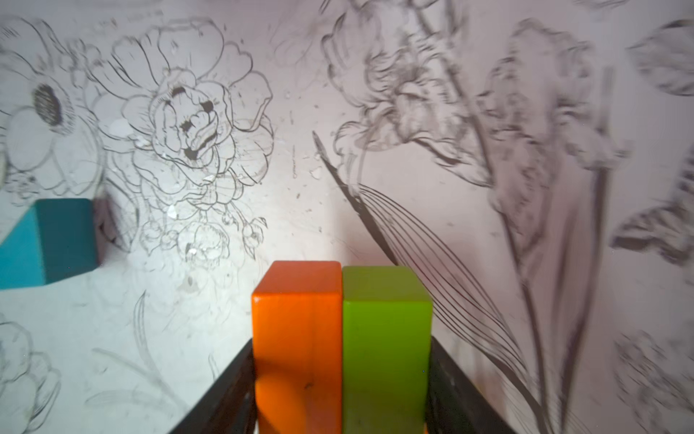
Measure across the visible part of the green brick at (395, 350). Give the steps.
Real size: about 2.8 cm
Endpoints: (343, 350), (429, 350)
Size in pixels = 429 - 343 = 86 px
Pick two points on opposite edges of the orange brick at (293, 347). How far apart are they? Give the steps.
Real size: about 3.0 cm
Endpoints: (253, 347), (342, 347)
Size in pixels = 342 - 253 = 89 px
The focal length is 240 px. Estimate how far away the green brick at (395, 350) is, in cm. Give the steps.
Depth = focal length * real size / size in pixels = 240 * 2.8 / 86 = 7.8 cm
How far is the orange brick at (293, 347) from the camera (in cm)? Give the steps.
Depth = focal length * real size / size in pixels = 240 * 3.0 / 89 = 8.1 cm
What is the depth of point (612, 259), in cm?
16.7
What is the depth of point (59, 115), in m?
0.14
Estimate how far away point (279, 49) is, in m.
0.15
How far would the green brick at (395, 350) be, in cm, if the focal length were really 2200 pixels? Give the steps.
Depth = focal length * real size / size in pixels = 2200 * 2.8 / 86 = 71.6 cm
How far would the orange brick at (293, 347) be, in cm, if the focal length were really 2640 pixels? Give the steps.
Depth = focal length * real size / size in pixels = 2640 * 3.0 / 89 = 89.0 cm
